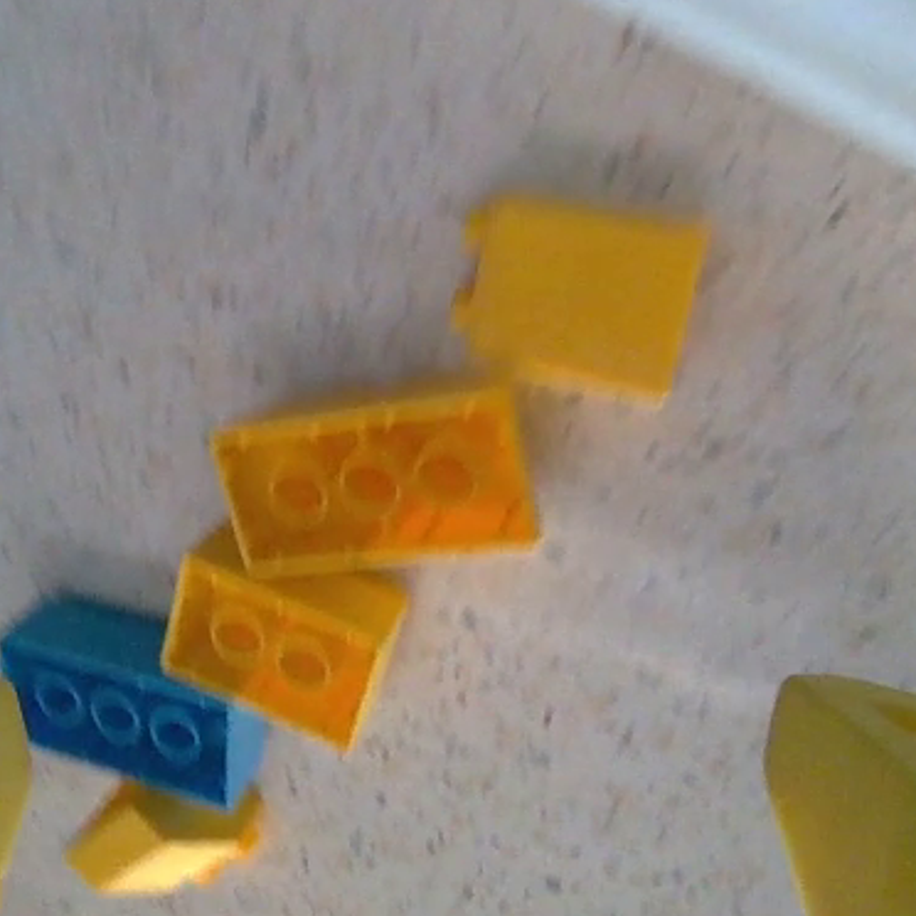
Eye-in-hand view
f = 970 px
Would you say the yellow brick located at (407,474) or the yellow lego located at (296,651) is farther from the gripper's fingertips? the yellow lego
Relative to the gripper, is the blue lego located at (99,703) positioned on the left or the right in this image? left
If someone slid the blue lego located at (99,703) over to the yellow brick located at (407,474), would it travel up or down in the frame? up
